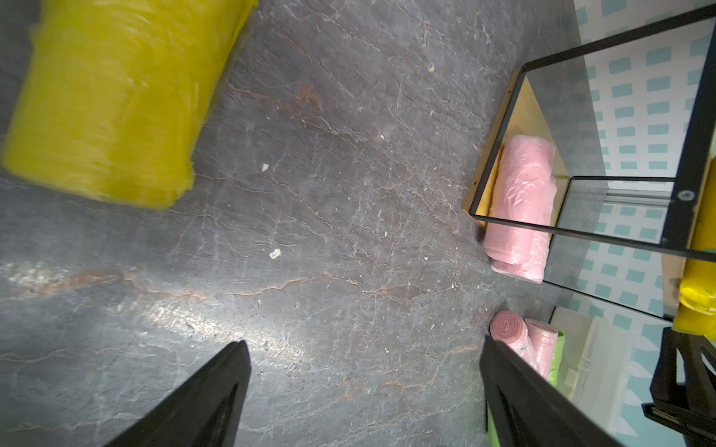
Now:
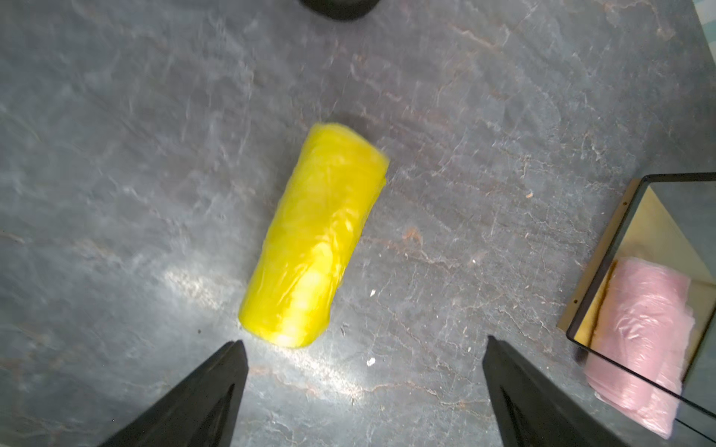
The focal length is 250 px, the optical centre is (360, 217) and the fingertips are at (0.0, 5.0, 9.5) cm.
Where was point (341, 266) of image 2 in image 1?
[197, 89]
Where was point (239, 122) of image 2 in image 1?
out of view
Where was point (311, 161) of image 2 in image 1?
out of view
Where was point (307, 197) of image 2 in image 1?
out of view
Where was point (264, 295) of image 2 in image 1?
[43, 112]
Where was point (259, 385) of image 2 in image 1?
[105, 299]
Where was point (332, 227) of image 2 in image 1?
[158, 6]
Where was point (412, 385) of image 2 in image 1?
[329, 277]
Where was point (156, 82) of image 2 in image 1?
out of view
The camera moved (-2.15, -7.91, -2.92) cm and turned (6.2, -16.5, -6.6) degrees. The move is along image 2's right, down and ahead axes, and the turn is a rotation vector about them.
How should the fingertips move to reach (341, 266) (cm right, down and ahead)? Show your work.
Match in image 1: (197, 89)
Lens distortion: small
Without the rotation = (197, 89) rotated by (-6.2, 16.5, 6.6) degrees = (301, 123)
Disparity in y = 123 - 266 = -143 px
Pixels from centre = 123 - 217 = -94 px
Depth = (focal length * move down - pixels from centre * move ahead) / disparity = (250 * (-7.91) - (-94) * (-2.92)) / (-143) = (-1977.5 - 274.48) / (-143) = -2251.98 / (-143) = 15.7 cm
Right of the camera ≈ -1.2 cm
Down from the camera ≈ 2.9 cm
From the fingertips = (right, down, depth) - fingertips = (-1.2, 2.9, 15.7) - (0.0, 5.0, 9.5) = (-1.2, -2.1, 6.2) cm
Between the fingers? no
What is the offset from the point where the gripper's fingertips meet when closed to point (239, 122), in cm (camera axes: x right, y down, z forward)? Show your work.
Match in image 1: out of view, so can't triangulate
Estimated depth ≈ 17.4 cm
Right of the camera ≈ -8.4 cm
Down from the camera ≈ -6.2 cm
From the fingertips = (right, down, depth) - fingertips = (-8.4, -6.2, 17.4) - (0.0, 5.0, 9.5) = (-8.4, -11.2, 7.9) cm
Between the fingers? no
